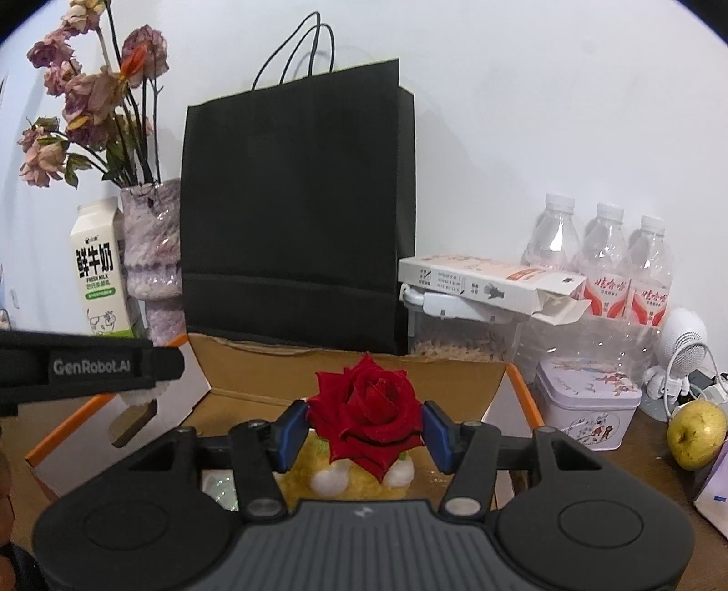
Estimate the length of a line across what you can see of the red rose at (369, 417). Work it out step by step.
Actual size ≈ 3.9 cm
Opposite edges: (325, 439), (415, 396)
Size in pixels = √((415 - 325)² + (439 - 396)²) = 100 px
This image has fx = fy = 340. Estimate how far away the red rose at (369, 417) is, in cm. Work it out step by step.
Distance from the camera = focal length × actual size / size in pixels = 340 × 3.9 / 100 = 13.3 cm
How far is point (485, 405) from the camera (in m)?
0.29
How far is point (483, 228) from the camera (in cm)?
34.9
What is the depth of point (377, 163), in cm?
24.5
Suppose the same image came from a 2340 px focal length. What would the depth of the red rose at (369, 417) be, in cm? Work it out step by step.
Distance from the camera = focal length × actual size / size in pixels = 2340 × 3.9 / 100 = 91.3 cm
